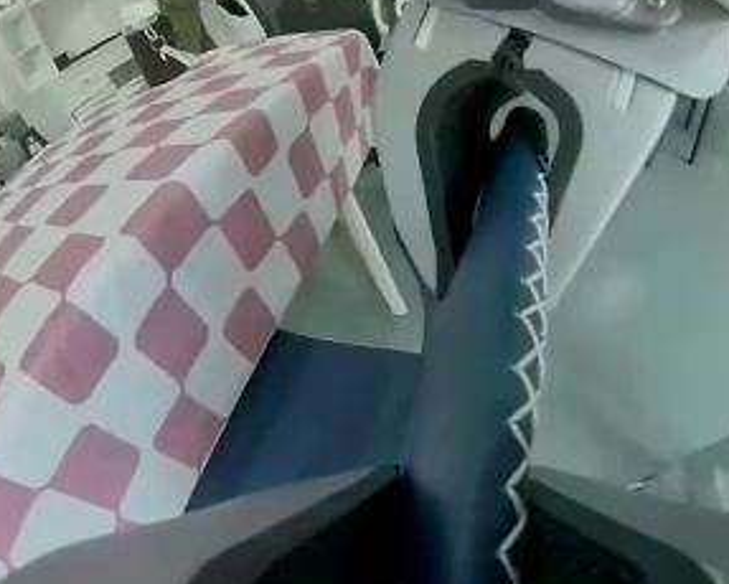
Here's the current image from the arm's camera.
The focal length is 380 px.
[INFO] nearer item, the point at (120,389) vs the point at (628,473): point at (120,389)
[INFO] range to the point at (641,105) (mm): 87
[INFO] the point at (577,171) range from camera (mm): 105
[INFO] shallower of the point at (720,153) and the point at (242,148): point at (242,148)
